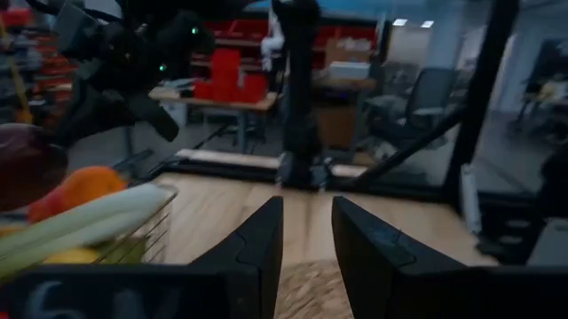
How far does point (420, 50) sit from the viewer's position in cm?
414.7

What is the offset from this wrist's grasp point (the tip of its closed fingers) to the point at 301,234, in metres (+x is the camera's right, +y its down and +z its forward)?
(0.019, 0.117, 0.434)

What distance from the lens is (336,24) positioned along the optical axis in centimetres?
394.5

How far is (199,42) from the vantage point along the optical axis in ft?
1.134

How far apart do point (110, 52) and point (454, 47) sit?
4.884 meters

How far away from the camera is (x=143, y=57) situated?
0.298 metres

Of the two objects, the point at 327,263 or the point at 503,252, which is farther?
the point at 503,252

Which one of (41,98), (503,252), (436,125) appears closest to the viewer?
(503,252)

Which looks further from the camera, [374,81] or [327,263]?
[374,81]

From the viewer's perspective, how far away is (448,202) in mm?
687

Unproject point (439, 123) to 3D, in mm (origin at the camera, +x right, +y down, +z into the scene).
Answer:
(345, -87, 641)

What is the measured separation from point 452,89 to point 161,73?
2909 mm

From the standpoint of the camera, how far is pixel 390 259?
0.204 feet

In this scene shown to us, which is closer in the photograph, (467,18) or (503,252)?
(503,252)

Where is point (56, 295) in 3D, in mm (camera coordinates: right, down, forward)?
(-27, 16, 33)

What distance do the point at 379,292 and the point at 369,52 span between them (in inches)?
125.31

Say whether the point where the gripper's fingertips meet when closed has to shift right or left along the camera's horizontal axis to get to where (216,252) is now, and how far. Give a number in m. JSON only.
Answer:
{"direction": "left", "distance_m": 0.025}

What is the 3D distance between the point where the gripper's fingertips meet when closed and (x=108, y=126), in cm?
29.5

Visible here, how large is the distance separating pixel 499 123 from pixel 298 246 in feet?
18.335

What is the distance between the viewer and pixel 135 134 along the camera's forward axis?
12.550 feet

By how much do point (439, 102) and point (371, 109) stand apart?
0.697 m

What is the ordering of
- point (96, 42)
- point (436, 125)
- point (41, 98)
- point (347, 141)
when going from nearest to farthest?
1. point (96, 42)
2. point (436, 125)
3. point (347, 141)
4. point (41, 98)

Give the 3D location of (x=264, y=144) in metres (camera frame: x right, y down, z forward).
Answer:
(-0.249, -0.199, 3.263)

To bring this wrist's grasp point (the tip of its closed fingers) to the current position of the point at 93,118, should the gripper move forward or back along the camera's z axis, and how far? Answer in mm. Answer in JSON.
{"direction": "forward", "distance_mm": 192}

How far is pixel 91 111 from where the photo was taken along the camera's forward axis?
0.972 feet

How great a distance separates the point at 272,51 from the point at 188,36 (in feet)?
6.986

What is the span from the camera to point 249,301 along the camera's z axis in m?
0.047
